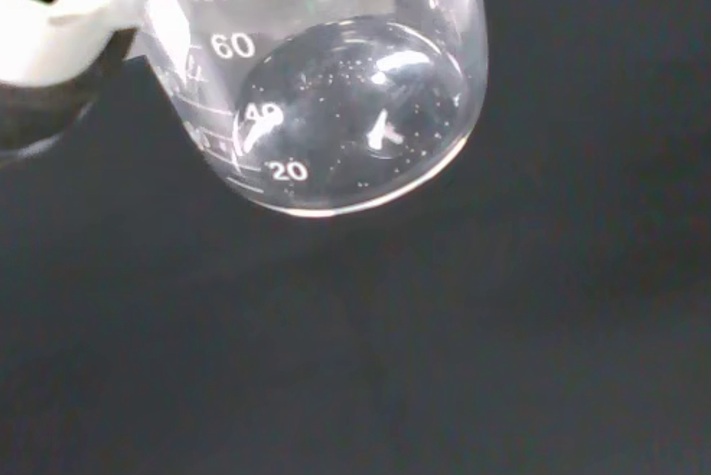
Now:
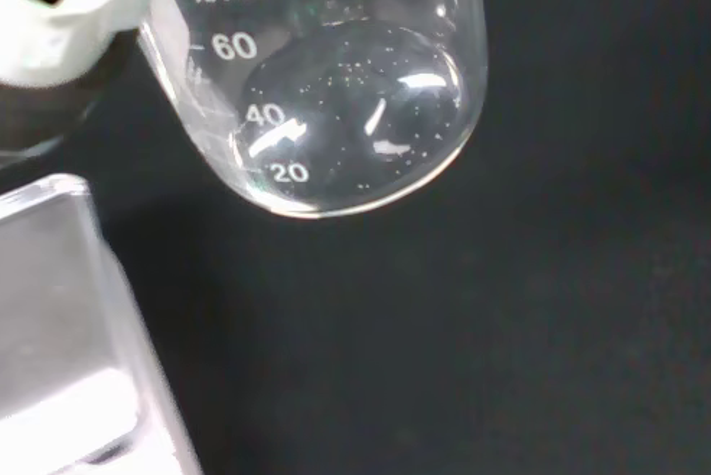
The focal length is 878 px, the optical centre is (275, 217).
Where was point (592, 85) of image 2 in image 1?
[274, 295]
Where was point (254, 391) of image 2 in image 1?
out of view
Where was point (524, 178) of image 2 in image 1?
[201, 383]
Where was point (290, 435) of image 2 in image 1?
out of view
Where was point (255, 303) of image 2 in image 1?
out of view
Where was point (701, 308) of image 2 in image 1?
out of view
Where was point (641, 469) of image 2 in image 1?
out of view
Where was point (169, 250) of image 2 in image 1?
out of view
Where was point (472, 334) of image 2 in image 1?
out of view
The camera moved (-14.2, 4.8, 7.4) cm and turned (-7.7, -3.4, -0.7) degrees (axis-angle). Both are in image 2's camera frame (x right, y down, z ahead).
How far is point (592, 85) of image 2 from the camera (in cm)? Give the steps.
Match in image 1: (274, 295)
Lens distortion: small
Without the rotation = (274, 295) rotated by (7.7, 3.4, 0.7) degrees = (326, 177)
Shift in x = 326 − 592 = -266 px
Pixels from centre = 326 − 275 = 51 px
Depth = (focal length × move right − pixels from centre × move ahead) / shift = (878 × (-14.2) − 51 × 7.4) / (-266) = (-12467.6 − 377.4) / (-266) = -12845 / (-266) = 48.3 cm
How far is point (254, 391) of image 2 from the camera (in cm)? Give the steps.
Match in image 1: out of view, so can't triangulate
Depth ≈ 41.1 cm
